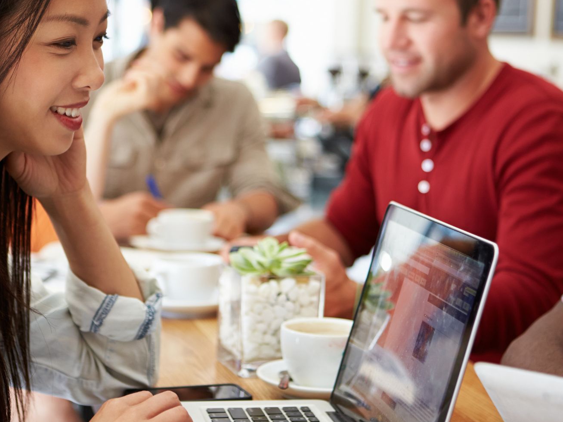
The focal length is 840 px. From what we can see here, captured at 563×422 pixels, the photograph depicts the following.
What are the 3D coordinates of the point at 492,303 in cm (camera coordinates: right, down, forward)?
(35, 16, 140)

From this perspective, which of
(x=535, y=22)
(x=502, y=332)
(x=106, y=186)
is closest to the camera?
(x=502, y=332)

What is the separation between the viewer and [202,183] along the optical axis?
257cm

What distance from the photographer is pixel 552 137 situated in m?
1.62

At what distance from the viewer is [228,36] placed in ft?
7.68

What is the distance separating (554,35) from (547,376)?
526 cm

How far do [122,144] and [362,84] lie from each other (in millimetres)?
3380

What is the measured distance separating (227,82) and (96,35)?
179cm

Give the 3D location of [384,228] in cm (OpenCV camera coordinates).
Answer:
(12, 2, 98)

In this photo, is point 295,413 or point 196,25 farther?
point 196,25

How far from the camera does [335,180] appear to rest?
532 centimetres

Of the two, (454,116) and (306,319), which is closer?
(306,319)

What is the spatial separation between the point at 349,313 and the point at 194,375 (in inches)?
12.1

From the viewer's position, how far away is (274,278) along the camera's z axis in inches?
45.3

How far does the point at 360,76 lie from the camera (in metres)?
5.60

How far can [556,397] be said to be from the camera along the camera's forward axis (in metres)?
0.66

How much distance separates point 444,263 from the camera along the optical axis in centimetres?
78

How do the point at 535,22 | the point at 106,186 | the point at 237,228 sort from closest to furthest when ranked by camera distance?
the point at 237,228 → the point at 106,186 → the point at 535,22

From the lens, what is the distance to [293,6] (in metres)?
7.84

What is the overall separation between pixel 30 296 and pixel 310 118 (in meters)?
4.59

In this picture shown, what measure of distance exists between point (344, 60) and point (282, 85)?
586mm

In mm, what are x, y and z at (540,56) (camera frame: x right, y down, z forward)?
(1747, -1045, 5607)
